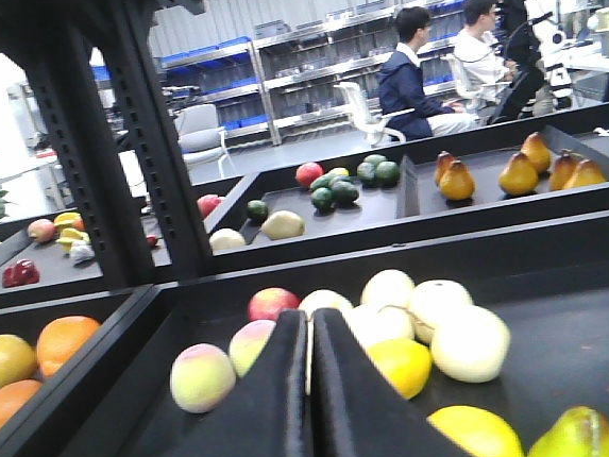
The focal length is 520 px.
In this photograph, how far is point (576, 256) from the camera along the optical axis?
2.531 ft

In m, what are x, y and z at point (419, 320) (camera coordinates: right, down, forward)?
(0.137, 0.111, 0.634)

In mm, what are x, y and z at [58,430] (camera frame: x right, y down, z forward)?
(-266, 220, 582)

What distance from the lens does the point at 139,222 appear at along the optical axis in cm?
96.2

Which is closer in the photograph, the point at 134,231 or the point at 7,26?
the point at 7,26

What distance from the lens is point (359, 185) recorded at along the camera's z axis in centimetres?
147.7

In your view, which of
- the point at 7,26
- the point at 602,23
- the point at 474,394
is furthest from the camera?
the point at 602,23

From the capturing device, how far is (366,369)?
0.09 m

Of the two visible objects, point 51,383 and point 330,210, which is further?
point 330,210

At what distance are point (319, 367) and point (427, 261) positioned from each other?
724 millimetres

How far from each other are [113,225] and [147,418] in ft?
1.23

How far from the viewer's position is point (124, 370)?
721mm

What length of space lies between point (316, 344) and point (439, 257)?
2.367 ft

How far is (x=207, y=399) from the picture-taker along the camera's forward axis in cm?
62.1

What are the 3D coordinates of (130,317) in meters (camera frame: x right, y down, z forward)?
(-0.261, 0.133, 0.796)

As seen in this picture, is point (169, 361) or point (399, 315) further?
point (169, 361)

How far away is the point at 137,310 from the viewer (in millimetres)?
812

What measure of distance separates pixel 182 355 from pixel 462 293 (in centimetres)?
35.2

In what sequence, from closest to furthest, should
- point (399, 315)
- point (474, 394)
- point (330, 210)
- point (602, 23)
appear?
1. point (474, 394)
2. point (399, 315)
3. point (330, 210)
4. point (602, 23)

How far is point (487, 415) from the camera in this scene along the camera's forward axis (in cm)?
45.0

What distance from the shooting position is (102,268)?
91.7 centimetres

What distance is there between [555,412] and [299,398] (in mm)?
511
